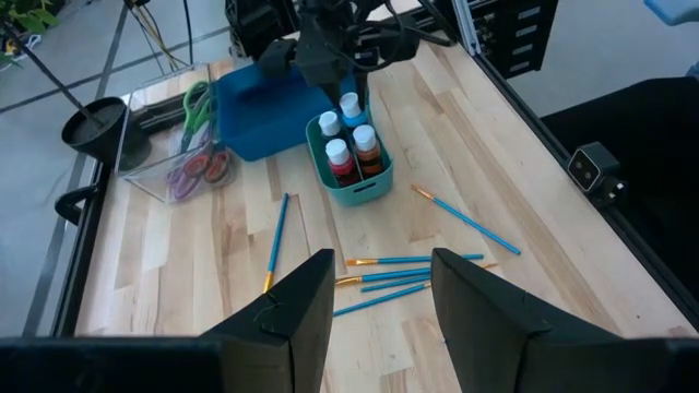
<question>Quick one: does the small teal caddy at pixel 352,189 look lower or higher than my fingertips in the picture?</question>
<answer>higher</answer>
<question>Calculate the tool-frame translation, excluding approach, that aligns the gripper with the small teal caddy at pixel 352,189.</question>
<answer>0.5 in left and 3.6 in down</answer>
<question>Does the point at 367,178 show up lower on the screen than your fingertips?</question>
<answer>no</answer>
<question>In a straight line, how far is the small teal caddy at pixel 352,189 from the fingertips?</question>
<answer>around 14.1 in</answer>
